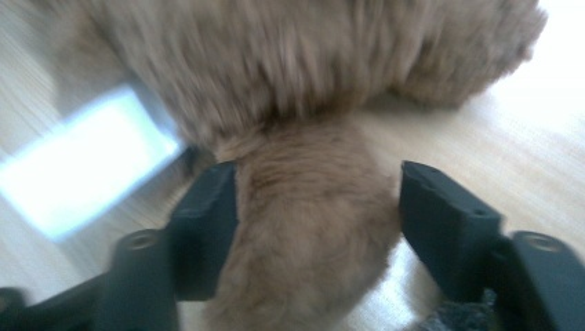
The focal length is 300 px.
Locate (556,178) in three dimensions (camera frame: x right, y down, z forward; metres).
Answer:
(0.150, 0.008, 0.168)

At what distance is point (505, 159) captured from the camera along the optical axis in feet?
0.570

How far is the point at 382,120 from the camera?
186 millimetres

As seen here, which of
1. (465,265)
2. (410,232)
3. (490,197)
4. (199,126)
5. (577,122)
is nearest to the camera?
(465,265)

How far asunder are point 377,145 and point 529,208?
0.087 metres

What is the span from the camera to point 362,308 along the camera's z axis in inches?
5.53

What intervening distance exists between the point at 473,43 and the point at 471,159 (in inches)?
2.55

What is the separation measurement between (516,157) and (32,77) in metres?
0.314

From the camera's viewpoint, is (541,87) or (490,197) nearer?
(490,197)

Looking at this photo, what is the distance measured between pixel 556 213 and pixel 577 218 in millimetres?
10

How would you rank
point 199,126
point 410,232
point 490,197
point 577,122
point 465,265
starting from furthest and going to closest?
point 577,122 → point 490,197 → point 199,126 → point 410,232 → point 465,265

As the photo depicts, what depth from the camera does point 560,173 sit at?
170 mm

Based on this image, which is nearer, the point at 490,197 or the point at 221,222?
the point at 221,222

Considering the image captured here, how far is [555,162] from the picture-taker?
0.173 m

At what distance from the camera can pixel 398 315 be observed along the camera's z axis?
0.139 meters

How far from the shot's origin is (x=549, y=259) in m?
0.058

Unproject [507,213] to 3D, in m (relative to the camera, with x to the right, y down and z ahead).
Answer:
(0.115, 0.026, 0.159)

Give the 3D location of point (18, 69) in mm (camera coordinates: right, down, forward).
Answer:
(-189, -66, 206)

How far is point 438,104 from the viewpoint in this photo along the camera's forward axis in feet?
0.607

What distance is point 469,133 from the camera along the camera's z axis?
0.182 metres

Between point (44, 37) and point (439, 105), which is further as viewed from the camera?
point (44, 37)
